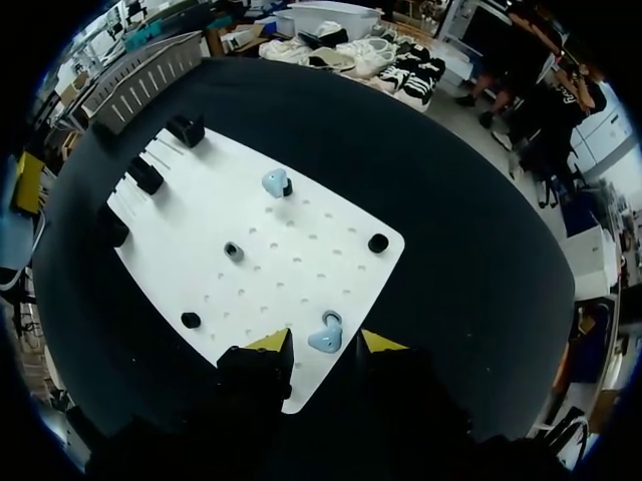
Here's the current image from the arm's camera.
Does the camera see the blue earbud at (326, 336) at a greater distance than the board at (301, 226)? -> No.
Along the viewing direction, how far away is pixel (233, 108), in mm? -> 190 millimetres from the camera.
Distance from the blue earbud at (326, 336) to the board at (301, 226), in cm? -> Estimated: 7.9 centimetres.
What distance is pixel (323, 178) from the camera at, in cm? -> I'd estimate 16.9 centimetres.
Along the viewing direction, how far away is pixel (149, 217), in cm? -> Depth: 14.5 centimetres.
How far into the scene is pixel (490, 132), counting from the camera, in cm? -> I'd estimate 131.6 centimetres.
